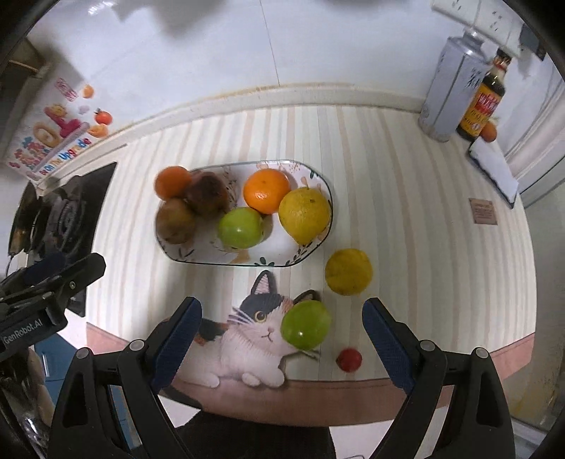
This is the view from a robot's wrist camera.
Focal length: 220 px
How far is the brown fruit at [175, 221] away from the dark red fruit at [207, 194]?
Approx. 5.6 centimeters.
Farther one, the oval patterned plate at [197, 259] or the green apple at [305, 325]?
The oval patterned plate.
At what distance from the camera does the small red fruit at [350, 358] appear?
Approx. 23.0 centimeters.
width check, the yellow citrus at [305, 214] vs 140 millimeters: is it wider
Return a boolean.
False
